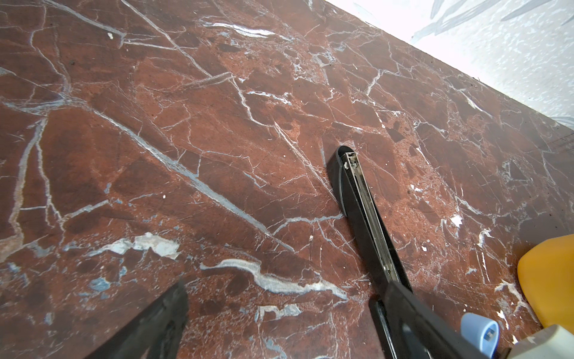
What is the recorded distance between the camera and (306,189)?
8.27 inches

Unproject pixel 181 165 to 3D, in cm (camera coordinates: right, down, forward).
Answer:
(-9.4, -1.0, 18.0)

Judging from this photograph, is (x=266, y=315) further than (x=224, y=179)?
No

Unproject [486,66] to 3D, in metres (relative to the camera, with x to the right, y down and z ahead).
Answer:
(0.481, -0.251, 0.482)

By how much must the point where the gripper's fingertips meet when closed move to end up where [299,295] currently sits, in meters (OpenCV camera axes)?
(0.012, 0.040, 0.073)

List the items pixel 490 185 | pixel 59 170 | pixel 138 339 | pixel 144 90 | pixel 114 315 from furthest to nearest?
1. pixel 490 185
2. pixel 144 90
3. pixel 59 170
4. pixel 114 315
5. pixel 138 339

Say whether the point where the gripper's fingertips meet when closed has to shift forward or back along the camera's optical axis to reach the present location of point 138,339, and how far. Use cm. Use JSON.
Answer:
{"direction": "back", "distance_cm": 2.8}

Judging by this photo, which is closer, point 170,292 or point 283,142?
point 170,292

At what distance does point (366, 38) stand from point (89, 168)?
1.484ft

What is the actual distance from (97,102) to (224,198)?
0.458 ft

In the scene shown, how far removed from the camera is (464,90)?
1.407 feet

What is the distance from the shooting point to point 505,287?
0.241 m

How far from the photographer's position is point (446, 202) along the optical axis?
27.0 centimetres

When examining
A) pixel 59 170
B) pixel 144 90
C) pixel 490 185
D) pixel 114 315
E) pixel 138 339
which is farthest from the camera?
pixel 490 185

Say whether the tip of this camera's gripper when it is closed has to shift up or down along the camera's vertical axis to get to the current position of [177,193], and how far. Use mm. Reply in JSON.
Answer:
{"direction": "up", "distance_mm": 39}

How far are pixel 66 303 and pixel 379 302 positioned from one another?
0.228 metres

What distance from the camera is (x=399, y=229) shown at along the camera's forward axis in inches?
8.92

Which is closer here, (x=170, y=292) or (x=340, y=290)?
(x=170, y=292)

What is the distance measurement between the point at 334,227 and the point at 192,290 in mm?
133

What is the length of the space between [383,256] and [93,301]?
8.46 inches

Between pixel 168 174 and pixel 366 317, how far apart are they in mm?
208

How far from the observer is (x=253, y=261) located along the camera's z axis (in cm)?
16.7

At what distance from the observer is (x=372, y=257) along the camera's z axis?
0.183 m

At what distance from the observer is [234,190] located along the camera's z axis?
186 mm

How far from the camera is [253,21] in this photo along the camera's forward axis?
29.7 cm

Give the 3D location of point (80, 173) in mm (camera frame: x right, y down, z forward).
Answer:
(-158, -4, 154)

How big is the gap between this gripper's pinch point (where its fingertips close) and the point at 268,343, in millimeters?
83
